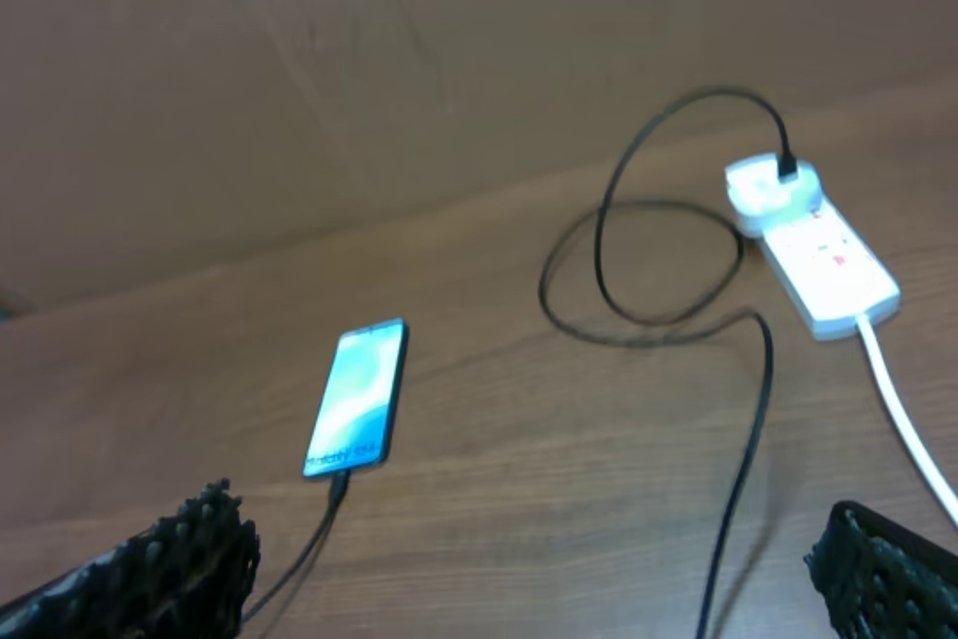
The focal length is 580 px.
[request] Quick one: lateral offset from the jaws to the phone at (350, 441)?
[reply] It comes to 6.5 in to the left.
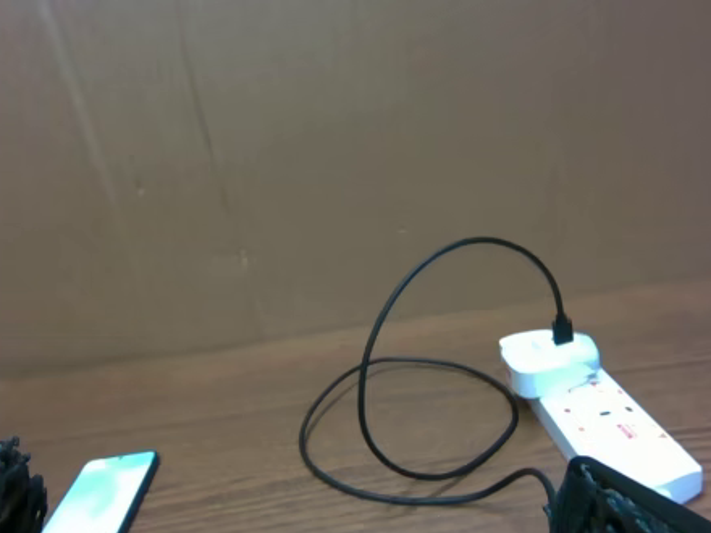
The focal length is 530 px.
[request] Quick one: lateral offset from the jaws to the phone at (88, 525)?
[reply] It comes to 7.0 in to the left.
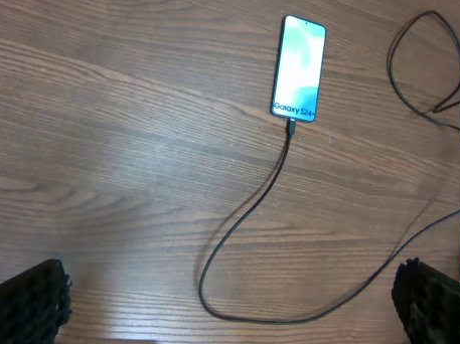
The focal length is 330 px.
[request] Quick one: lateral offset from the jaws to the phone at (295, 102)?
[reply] It comes to 4.2 in to the right.
